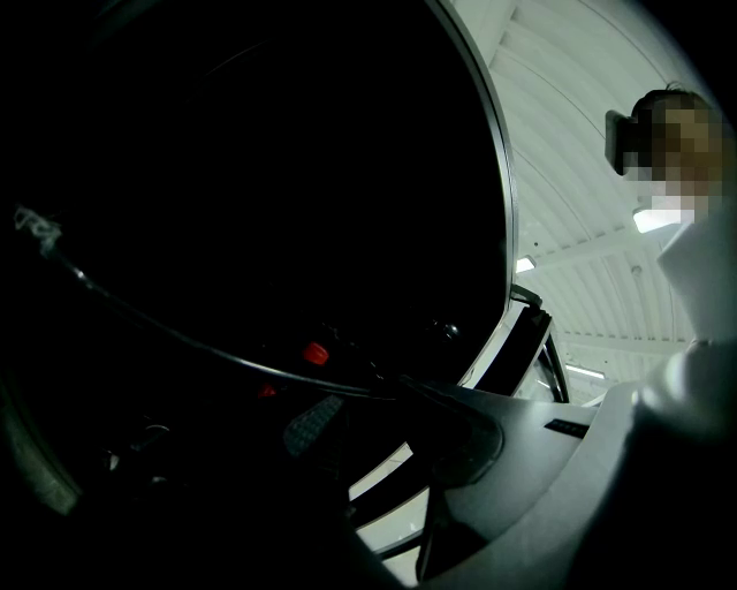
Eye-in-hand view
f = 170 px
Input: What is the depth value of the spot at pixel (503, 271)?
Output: About 14.1cm
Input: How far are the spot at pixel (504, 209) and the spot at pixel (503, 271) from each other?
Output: About 6.8cm
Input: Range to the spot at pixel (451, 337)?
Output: About 21.3cm
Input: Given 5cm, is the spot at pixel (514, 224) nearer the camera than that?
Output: No
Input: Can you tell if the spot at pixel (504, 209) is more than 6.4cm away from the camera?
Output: Yes
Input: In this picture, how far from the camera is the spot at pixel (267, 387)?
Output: About 15.9cm
